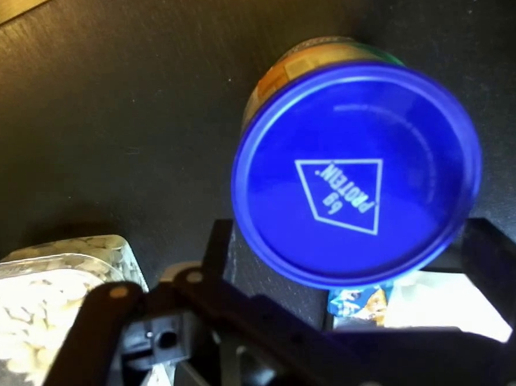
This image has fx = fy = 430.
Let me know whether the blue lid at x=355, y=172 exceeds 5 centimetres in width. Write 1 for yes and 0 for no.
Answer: 1
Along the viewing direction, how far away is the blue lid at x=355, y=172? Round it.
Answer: The blue lid at x=355, y=172 sits about 15 centimetres away.
